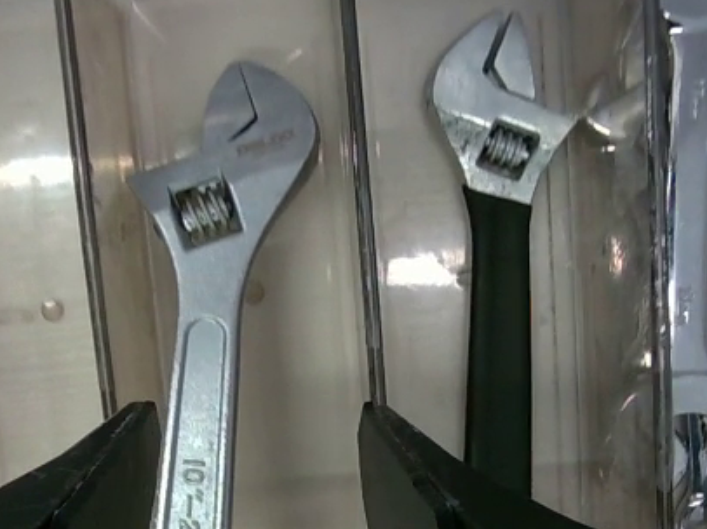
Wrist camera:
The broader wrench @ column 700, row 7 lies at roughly 0.225 metres from the camera.
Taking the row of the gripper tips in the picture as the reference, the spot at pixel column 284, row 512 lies below it.
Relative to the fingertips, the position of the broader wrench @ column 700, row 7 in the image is higher.
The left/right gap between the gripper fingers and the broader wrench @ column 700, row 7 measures 0.147 metres right.
